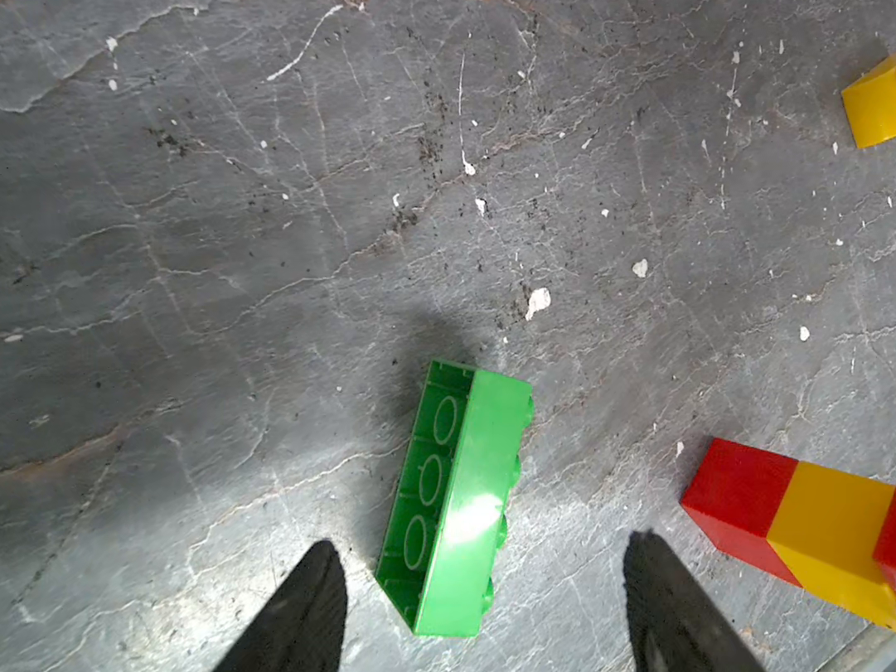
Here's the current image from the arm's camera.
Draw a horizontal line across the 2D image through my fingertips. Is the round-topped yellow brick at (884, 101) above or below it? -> Above.
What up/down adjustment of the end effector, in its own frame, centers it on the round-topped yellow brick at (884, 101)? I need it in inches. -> 1.1 in up.
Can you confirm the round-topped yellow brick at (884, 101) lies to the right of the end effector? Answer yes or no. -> Yes.
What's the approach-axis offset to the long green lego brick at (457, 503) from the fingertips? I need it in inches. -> Around 1.6 in.
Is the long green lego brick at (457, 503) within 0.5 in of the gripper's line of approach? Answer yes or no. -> No.
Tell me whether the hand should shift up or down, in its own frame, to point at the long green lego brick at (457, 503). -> Down.
